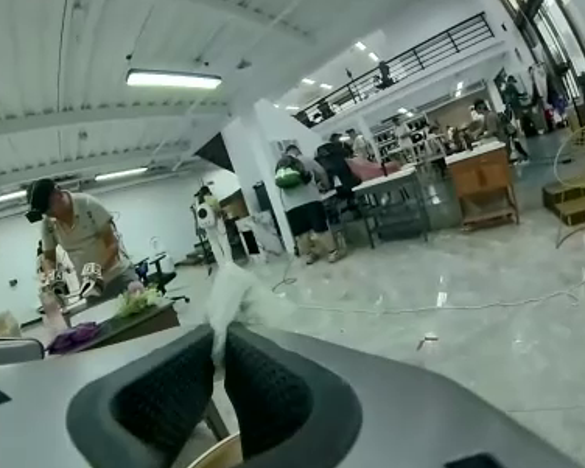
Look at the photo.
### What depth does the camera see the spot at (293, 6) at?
1758mm

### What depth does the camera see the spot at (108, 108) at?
2089mm

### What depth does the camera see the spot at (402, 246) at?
2633mm

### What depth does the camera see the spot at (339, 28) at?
2427mm

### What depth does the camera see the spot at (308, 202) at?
2750mm

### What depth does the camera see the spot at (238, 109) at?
3520mm

